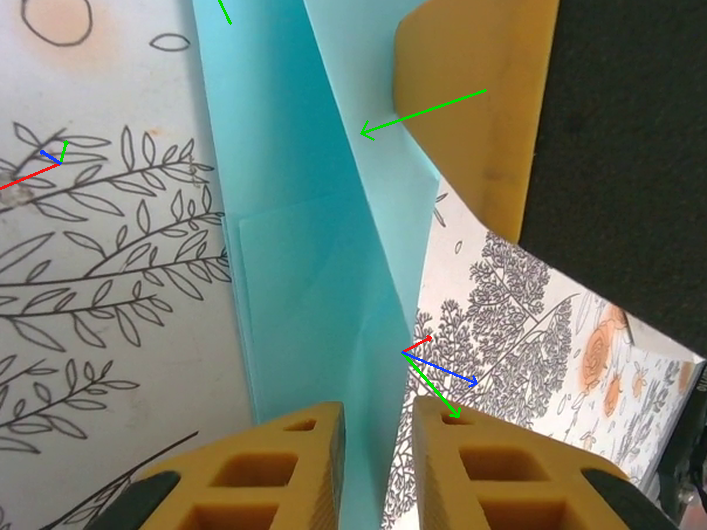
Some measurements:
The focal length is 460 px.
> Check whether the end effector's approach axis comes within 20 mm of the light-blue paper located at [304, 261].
Nope.
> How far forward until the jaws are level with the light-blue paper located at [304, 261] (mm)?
14 mm.
